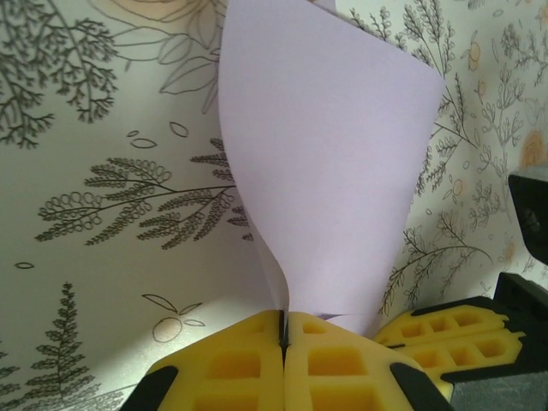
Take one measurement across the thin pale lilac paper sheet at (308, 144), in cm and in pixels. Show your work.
Physical size ~ 8.7 cm
Endpoints: (277, 259), (343, 21)
Size in the image = sqrt((343 - 277)**2 + (259 - 21)**2) = 247 px
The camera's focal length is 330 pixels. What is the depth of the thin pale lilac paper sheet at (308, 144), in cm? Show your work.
Distance from the camera = focal length * physical size / size in the image = 330 * 8.7 / 247 = 11.6 cm
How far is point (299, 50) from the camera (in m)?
0.108
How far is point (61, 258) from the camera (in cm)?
8.0
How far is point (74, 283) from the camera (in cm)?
8.3
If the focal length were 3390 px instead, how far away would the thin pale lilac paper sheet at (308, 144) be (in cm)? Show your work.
Distance from the camera = focal length * physical size / size in the image = 3390 * 8.7 / 247 = 119.4 cm
